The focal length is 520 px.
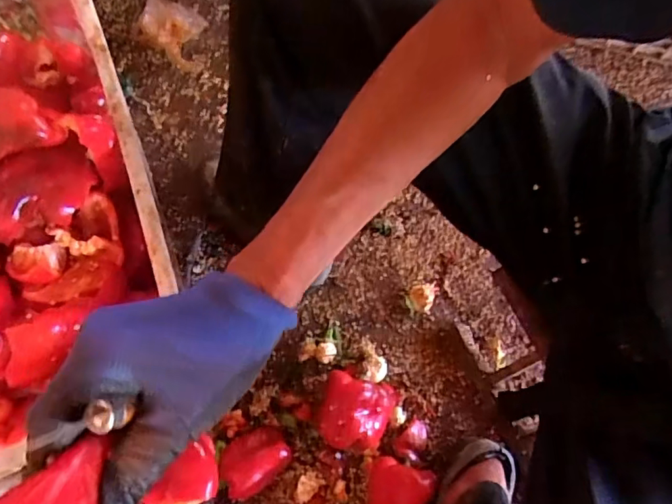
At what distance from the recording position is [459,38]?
0.327 meters

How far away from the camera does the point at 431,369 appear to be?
788 millimetres

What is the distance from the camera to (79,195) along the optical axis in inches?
19.50

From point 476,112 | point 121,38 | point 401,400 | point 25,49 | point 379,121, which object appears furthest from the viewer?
point 121,38

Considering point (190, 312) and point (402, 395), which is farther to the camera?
point (402, 395)

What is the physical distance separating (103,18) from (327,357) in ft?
2.406

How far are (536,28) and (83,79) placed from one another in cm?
46.7

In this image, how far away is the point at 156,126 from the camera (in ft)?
2.810

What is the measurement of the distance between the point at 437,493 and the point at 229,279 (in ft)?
1.642

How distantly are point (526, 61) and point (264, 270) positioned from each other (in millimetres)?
226

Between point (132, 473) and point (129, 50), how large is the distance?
85.4cm

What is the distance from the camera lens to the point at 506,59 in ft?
1.129

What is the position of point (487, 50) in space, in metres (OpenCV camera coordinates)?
(0.097, -0.128, 0.332)

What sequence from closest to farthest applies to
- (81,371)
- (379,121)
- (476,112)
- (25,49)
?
(81,371) < (379,121) < (476,112) < (25,49)

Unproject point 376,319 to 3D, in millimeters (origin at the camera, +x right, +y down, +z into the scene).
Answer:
(63, 105, 815)

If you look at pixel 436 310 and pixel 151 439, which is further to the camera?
pixel 436 310

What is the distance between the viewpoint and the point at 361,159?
0.314 meters

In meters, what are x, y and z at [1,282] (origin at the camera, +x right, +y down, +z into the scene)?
(-0.305, 0.028, 0.475)

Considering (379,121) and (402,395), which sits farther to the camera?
(402,395)

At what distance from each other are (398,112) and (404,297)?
52.9 cm

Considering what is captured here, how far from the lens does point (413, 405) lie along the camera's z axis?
2.504ft

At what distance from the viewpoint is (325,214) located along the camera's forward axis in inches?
12.32

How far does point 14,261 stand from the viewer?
0.486 meters
